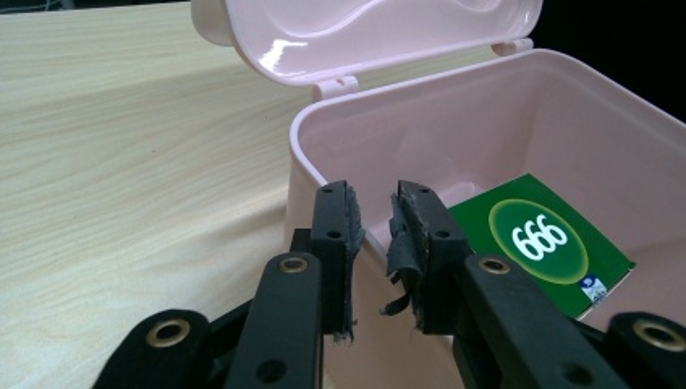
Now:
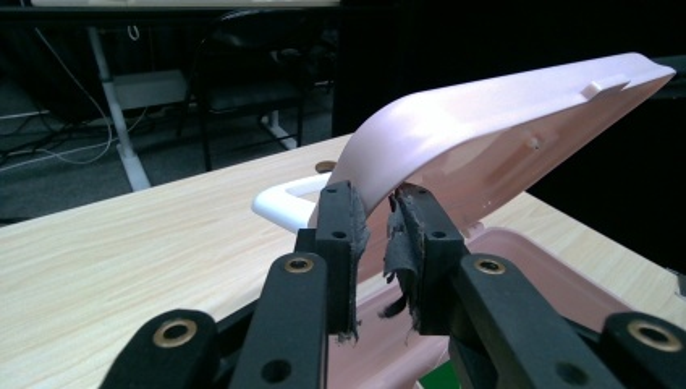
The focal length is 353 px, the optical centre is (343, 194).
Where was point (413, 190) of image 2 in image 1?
on the gripper
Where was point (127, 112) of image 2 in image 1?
out of view
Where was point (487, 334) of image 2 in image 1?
on the gripper
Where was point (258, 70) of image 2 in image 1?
out of view
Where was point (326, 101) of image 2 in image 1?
out of view
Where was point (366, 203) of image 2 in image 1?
moved
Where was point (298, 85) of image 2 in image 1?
out of view
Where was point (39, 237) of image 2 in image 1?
out of view
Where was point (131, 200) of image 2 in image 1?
[58, 18]
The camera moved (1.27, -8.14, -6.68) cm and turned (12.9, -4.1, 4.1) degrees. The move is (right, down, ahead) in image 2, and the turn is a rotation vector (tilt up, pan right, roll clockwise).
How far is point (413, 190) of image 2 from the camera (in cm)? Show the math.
Same point in image 1: it moves with the camera, so can't triangulate
Depth ~ 10.7 cm
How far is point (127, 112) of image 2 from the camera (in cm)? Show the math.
Same point in image 1: out of view, so can't triangulate
Depth ~ 169.3 cm
